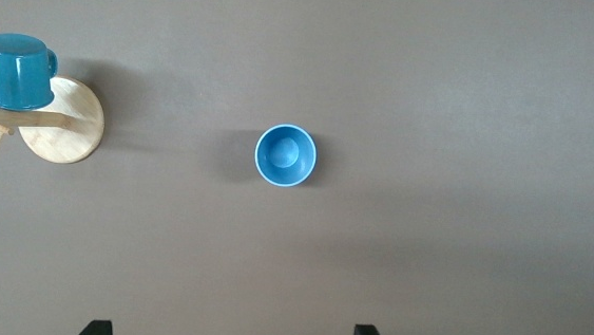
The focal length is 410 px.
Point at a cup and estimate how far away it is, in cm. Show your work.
Position in the image: (20, 63)
Opposite edges: (21, 34), (21, 110)
Size in the image = 110 - 34 = 76 px
Physical size ≈ 8.9 cm
Depth = focal length · physical size / size in the image = 410 · 8.9 / 76 = 48.0 cm
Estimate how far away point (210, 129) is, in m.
0.62
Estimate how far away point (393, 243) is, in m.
0.64
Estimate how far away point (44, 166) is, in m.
0.64
